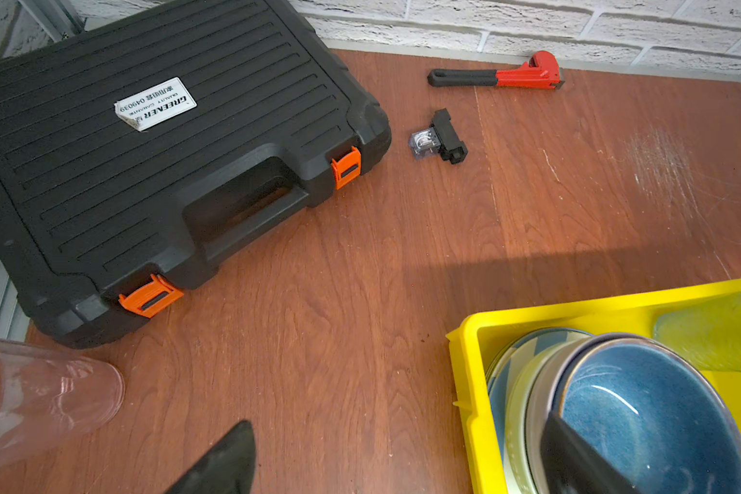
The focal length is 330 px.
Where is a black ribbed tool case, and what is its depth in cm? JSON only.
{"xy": [113, 210], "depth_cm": 29.1}
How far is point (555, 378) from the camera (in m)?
0.236
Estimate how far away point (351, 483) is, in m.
0.322
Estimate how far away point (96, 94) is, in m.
0.324
